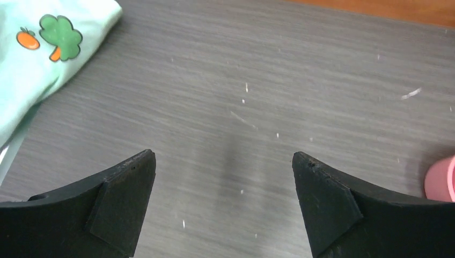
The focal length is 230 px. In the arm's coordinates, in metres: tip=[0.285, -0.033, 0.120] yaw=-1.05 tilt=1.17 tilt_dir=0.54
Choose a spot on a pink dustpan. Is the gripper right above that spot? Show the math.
Pink dustpan: at (440, 182)
Going straight down, the gripper lands at: (228, 175)
Offset right in the picture ~ 0.204 m
Offset up in the picture ~ -0.011 m
Picture right, in the arm's axes = (cos(yaw), sin(yaw)) = (cos(-1.05), sin(-1.05)) = (0.498, -0.867)
Picture up, in the arm's axes = (-sin(yaw), cos(yaw)) = (0.867, 0.498)
Move = offset right * picture right + offset up * picture up = 0.204 * (0.498, -0.867) + (-0.011) * (0.867, 0.498) = (0.092, -0.182) m
Target = tip + move = (0.285, -0.033) + (0.092, -0.182) = (0.377, -0.215) m
Length of the move = sqrt(0.092**2 + (-0.182)**2) = 0.204 m
Lined up (within 0.02 m)? 0.204 >= 0.02, so no
